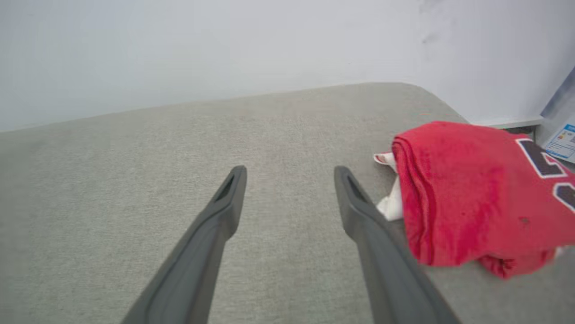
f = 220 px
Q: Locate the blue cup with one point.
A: No blue cup in view.
Q: Give the pixel coordinates of the red garment.
A: (472,194)
